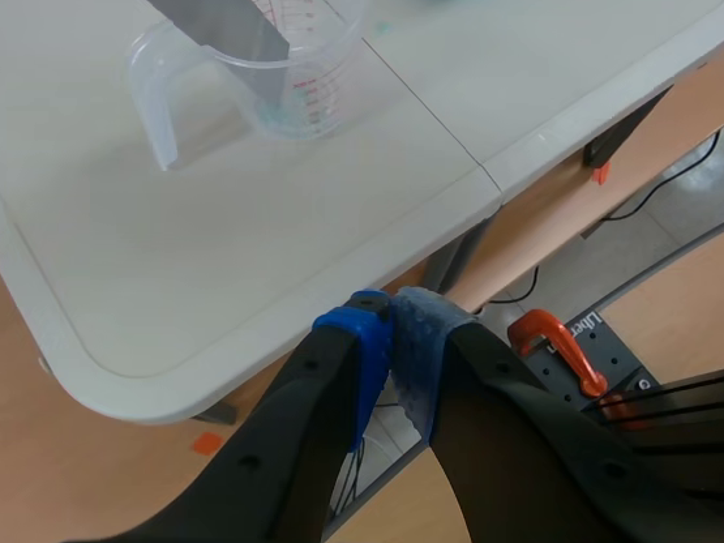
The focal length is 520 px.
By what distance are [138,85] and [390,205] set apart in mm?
154

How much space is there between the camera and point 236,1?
0.928ft

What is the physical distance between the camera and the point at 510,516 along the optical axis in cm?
7.9

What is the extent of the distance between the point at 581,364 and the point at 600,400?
3.8 centimetres

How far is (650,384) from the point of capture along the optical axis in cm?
48.4

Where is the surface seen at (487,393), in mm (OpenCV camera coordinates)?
(21, 20, 85)

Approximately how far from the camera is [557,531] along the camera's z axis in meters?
0.067

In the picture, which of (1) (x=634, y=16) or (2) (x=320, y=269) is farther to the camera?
(1) (x=634, y=16)

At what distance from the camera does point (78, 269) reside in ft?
0.973

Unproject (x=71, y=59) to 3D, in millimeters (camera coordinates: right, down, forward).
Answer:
(-201, -147, 352)

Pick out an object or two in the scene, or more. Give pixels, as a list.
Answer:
- clear plastic measuring beaker [295, 82]

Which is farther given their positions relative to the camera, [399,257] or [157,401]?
[399,257]

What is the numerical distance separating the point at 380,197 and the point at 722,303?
0.416 meters

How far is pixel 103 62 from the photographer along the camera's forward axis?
0.352 meters

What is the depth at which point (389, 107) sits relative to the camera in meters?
0.342

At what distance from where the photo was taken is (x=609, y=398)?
474 mm

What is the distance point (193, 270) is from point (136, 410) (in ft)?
0.277
